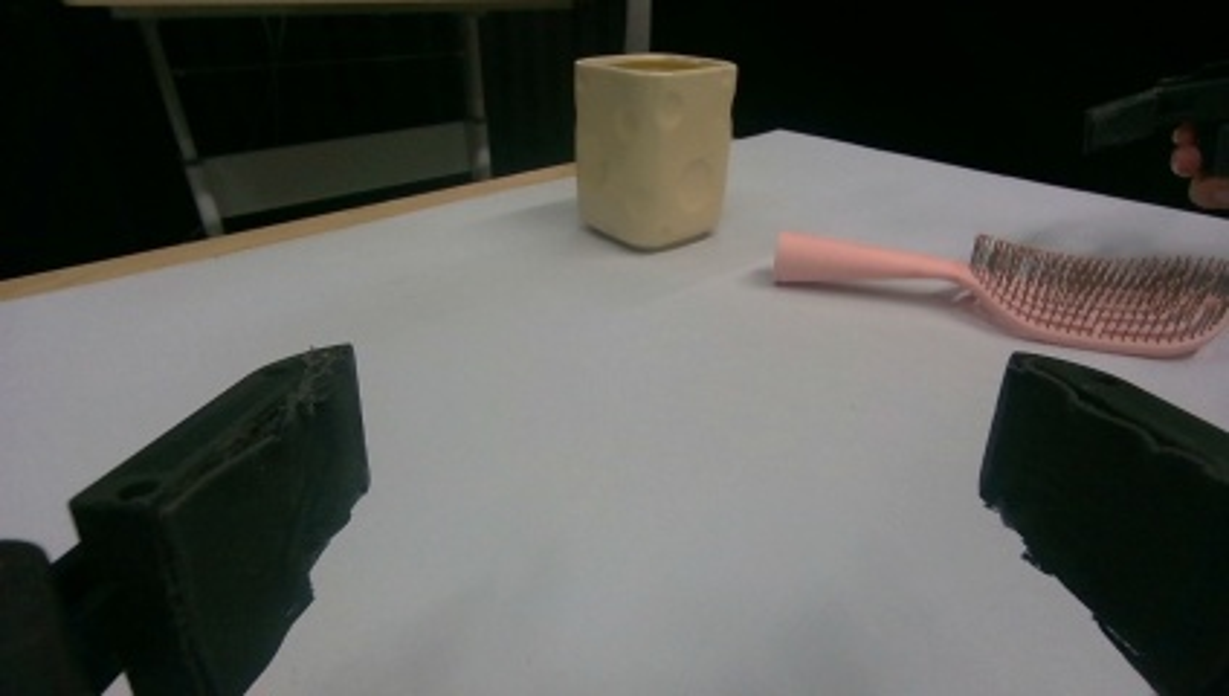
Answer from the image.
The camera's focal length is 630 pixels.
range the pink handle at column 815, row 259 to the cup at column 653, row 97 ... 130 mm
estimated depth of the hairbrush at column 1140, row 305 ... 327 mm
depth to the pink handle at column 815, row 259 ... 355 mm
